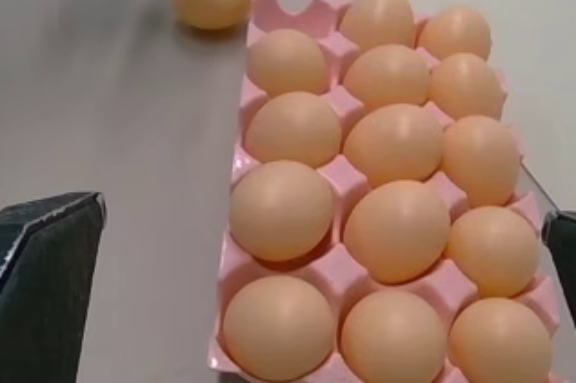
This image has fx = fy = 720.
(1) Can I get the width of the pale tan egg at column 277, row 333 (metres)?
Solution: about 0.040m
